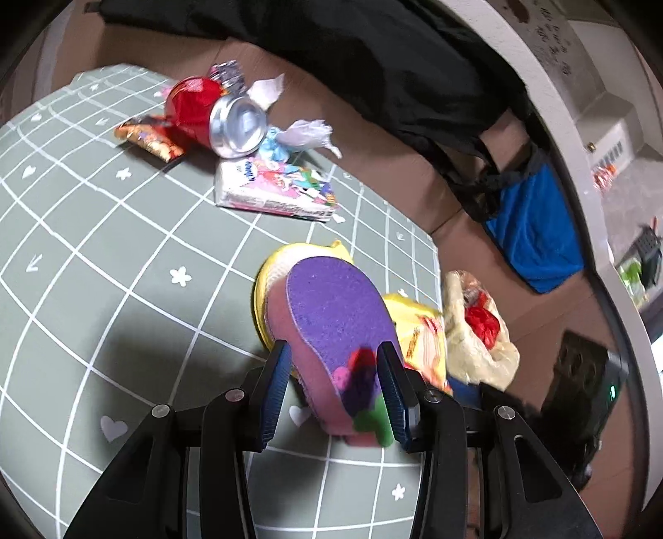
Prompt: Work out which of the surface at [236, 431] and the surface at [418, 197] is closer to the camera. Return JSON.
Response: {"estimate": "surface at [236, 431]"}

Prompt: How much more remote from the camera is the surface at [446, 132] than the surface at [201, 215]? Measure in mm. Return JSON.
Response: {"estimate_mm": 106}

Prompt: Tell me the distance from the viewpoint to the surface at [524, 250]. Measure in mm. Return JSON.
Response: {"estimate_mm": 386}

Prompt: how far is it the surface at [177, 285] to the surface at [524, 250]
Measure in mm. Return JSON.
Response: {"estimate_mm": 531}

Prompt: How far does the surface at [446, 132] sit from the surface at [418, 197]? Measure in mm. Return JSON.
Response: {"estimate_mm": 117}

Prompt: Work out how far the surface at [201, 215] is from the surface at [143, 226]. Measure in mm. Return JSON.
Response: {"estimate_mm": 46}

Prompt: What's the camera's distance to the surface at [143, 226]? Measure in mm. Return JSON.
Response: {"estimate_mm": 131}

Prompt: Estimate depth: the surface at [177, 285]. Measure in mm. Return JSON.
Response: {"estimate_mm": 131}

